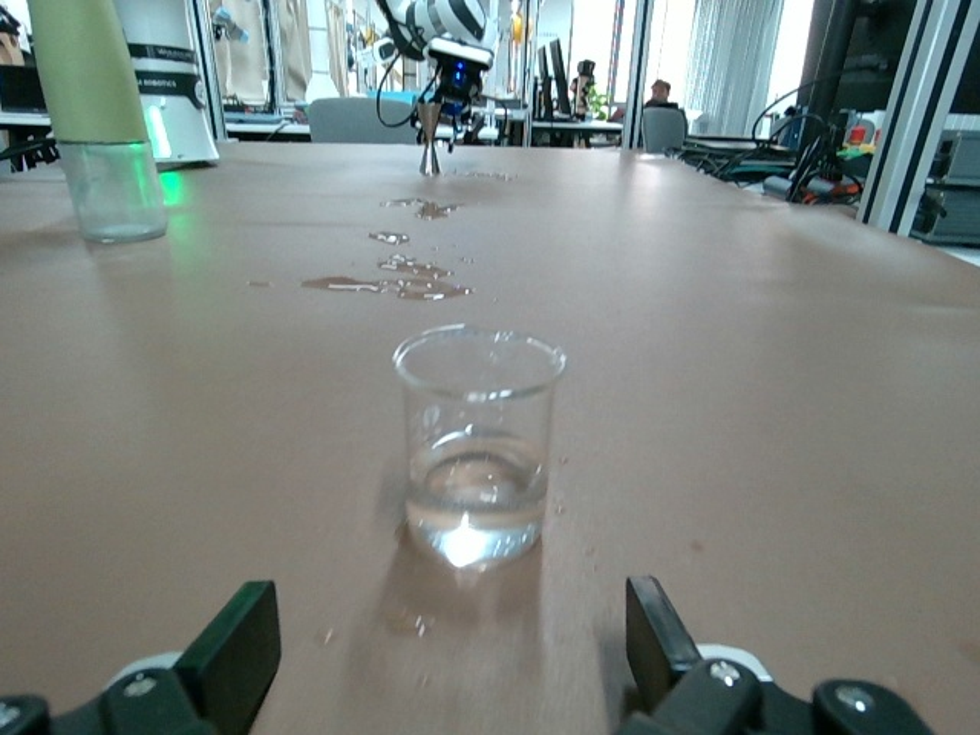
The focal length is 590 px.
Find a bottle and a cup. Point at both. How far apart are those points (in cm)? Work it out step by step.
Bottle: pixel (86, 72), depth ≈ 47.6 cm
Cup: pixel (478, 386), depth ≈ 29.2 cm
Difference in the image plane ≈ 40.8 cm
Depth difference = 47.6 - 29.2 = 18.4 cm
Straight-line distance = √(difference in the image plane² + depth difference²) = √(40.8² + 18.4²) = 44.8 cm
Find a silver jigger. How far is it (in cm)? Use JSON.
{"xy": [431, 111], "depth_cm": 101.7}
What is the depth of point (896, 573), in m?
0.184
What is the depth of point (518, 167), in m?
1.190
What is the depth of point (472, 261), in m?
0.517
